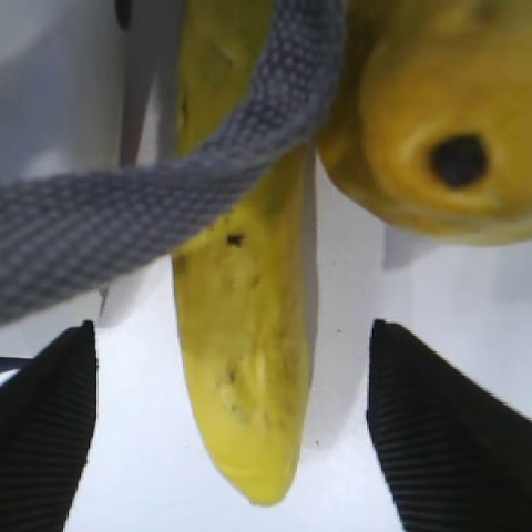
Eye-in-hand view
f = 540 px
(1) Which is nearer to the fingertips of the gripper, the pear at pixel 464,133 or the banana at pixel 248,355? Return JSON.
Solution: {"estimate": "banana"}
